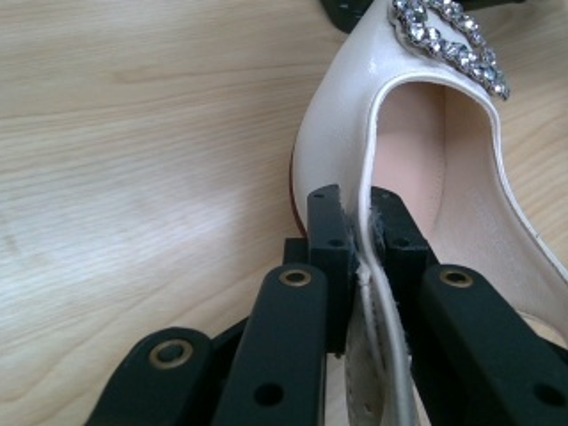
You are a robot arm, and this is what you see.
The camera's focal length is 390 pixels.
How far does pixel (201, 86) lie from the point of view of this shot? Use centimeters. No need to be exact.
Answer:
Around 19 cm.
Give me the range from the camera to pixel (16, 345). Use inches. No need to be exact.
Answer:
Around 5 in.
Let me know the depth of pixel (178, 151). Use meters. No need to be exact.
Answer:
Around 0.17 m.
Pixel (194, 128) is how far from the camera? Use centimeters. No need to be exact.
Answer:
Around 18 cm.
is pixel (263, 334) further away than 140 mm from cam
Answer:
Nope.
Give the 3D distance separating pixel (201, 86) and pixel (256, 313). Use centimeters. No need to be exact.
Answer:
Around 15 cm.
